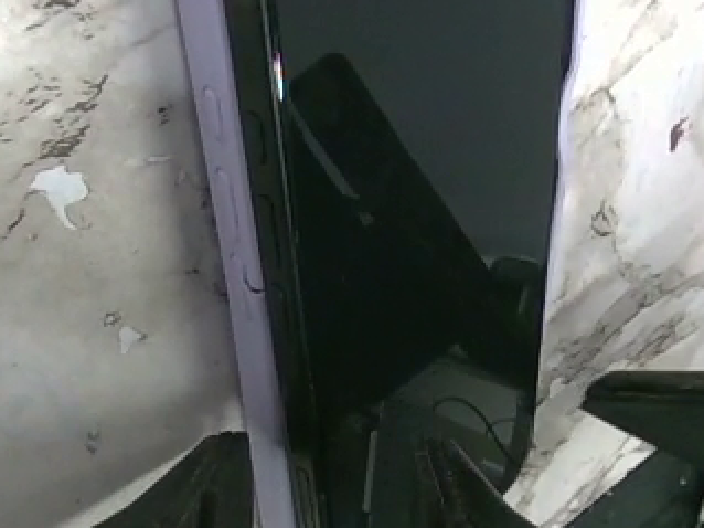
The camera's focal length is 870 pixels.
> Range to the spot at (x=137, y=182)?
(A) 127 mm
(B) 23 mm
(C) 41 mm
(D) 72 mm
(A)
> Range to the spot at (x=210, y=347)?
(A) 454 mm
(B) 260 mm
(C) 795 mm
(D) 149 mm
(D)
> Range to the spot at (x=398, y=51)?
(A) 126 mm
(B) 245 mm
(A)
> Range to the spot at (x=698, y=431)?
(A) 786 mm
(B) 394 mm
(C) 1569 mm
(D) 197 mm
(D)
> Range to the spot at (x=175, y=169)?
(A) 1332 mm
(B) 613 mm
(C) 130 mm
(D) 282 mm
(C)
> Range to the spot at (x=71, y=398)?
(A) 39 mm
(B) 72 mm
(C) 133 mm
(C)
